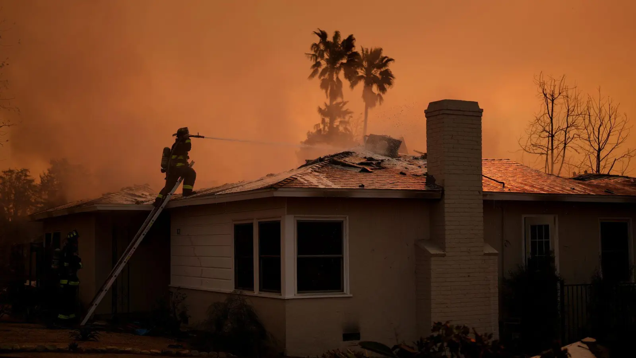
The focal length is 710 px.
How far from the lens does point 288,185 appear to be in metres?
12.3

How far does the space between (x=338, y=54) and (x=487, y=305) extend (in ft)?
115

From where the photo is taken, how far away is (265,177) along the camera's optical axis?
17.3m

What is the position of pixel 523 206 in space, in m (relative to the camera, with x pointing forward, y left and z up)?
(14.97, -4.32, -0.57)

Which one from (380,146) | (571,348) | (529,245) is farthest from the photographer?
(380,146)

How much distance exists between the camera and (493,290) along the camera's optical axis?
13453 mm

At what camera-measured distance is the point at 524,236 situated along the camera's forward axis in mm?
14930

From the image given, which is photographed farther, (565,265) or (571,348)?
(565,265)

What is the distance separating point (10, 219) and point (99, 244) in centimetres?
3168

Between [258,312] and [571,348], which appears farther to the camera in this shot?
[258,312]

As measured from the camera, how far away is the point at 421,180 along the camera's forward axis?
541 inches

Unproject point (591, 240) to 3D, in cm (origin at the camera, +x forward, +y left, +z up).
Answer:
(1562, -600, -135)

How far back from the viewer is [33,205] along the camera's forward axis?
4972 cm

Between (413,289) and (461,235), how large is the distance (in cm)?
137

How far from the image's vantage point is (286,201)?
41.2 ft

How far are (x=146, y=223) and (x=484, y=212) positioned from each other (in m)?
7.55

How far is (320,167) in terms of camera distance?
14.4 metres

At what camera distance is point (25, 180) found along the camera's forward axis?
49750mm

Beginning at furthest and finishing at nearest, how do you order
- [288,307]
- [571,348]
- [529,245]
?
[529,245]
[288,307]
[571,348]

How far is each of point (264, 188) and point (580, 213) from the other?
7.42 meters

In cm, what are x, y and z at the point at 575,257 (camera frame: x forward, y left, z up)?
(1538, -556, -170)

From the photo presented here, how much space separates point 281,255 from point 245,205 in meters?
1.73

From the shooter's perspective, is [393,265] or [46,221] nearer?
[393,265]
